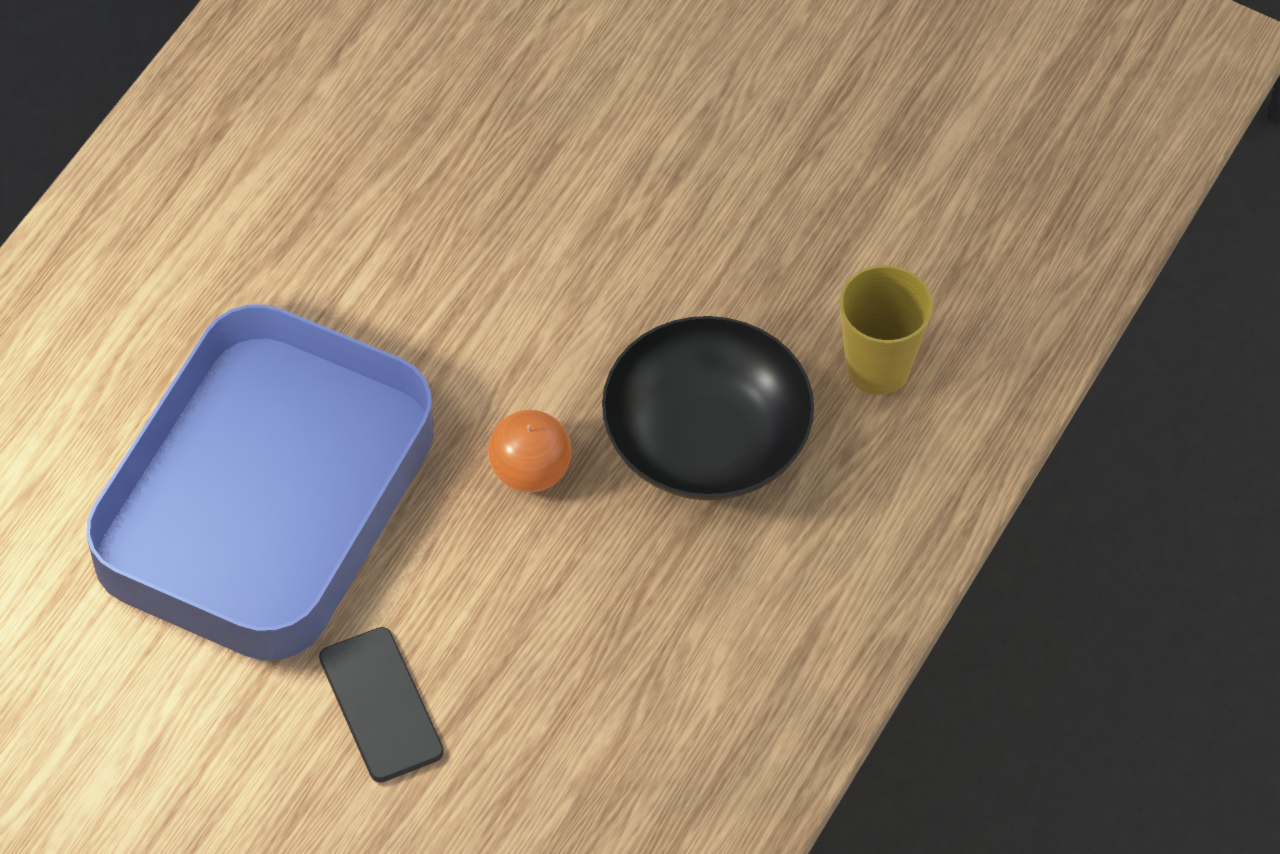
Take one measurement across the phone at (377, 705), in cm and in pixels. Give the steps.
Actual span ≈ 7.0 cm
Opposite edges: (346, 719), (416, 688)
Apparent span = √((416 - 346)² + (719 - 688)²) = 77 px
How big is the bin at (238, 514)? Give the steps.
Actual span ≈ 32.8 cm
Opposite edges: (174, 624), (345, 335)
Apparent span = √((345 - 174)² + (624 - 335)²) = 336 px
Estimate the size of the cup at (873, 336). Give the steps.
Actual span ≈ 12.5 cm
Opposite edges: (856, 386), (899, 267)
Apparent span = √((899 - 856)² + (386 - 267)²) = 127 px
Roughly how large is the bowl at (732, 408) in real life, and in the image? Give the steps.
Actual span ≈ 19.8 cm
Opposite edges: (602, 408), (813, 408)
Apparent span = 813 - 602 = 211 px
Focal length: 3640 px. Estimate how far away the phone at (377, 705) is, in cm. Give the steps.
Depth = focal length · actual span / apparent span = 3640 · 7.0 / 77 = 330.9 cm
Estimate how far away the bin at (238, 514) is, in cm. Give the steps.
Depth = focal length · actual span / apparent span = 3640 · 32.8 / 336 = 355.3 cm
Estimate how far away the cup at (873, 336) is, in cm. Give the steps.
Depth = focal length · actual span / apparent span = 3640 · 12.5 / 127 = 358.3 cm
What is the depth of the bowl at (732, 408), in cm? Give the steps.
Depth = focal length · actual span / apparent span = 3640 · 19.8 / 211 = 341.6 cm
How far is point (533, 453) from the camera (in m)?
3.36
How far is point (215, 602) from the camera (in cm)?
335.0
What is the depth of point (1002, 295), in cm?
353.8
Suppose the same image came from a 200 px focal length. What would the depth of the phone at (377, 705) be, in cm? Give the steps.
Depth = focal length · actual span / apparent span = 200 · 7.0 / 77 = 18.2 cm
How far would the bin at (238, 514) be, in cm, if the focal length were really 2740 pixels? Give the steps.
Depth = focal length · actual span / apparent span = 2740 · 32.8 / 336 = 267.5 cm
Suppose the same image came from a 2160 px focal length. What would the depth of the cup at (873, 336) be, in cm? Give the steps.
Depth = focal length · actual span / apparent span = 2160 · 12.5 / 127 = 212.6 cm
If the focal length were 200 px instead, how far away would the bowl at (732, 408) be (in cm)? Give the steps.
Depth = focal length · actual span / apparent span = 200 · 19.8 / 211 = 18.8 cm
